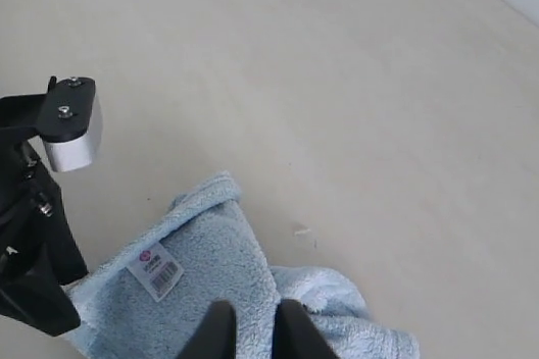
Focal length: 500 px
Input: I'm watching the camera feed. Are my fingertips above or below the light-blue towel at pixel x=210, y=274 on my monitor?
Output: Below
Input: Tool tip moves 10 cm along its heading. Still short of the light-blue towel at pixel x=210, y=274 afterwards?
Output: Yes
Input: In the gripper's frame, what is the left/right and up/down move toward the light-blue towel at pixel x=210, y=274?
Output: Left by 3.1 cm; down by 9.8 cm
